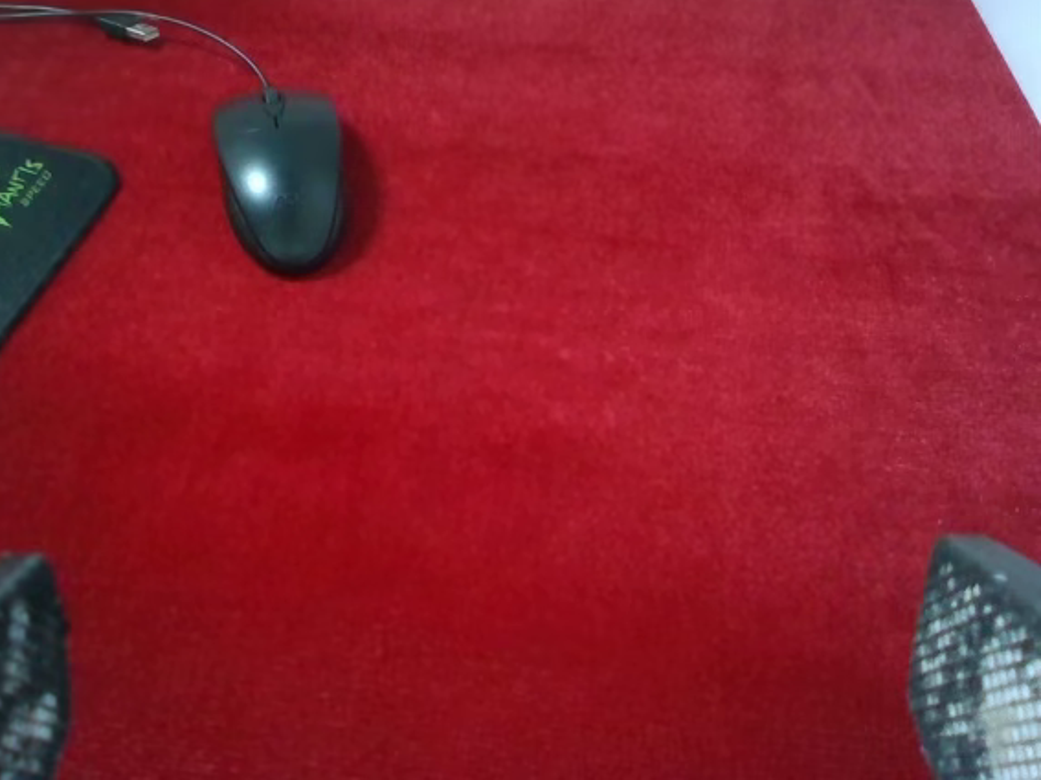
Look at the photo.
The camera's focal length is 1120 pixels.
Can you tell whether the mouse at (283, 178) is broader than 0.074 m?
nope
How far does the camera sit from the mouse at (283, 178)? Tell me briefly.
Seen from the camera, the mouse at (283, 178) lies at a depth of 18.7 in.
